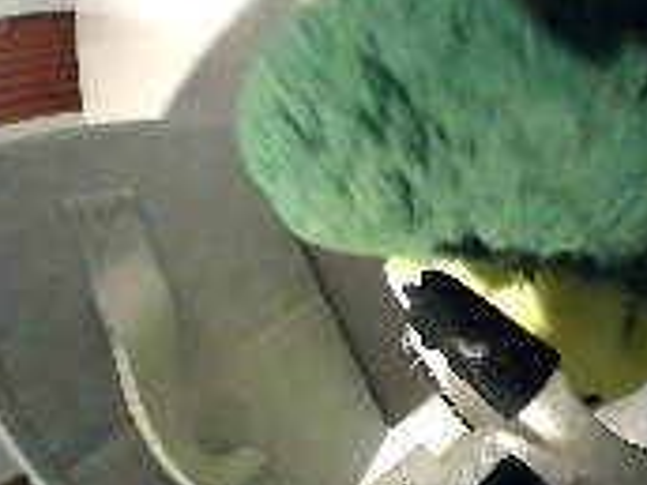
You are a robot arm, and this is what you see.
farther one between the spot at (366, 351) and the spot at (231, 310): spot at (366, 351)
farther from camera (the spot at (223, 317) vs the spot at (144, 62)): spot at (144, 62)
point-to-point distance the spot at (235, 140)–the spot at (366, 351) (mm): 146
the spot at (193, 152) depth from viewpoint (mm): 131
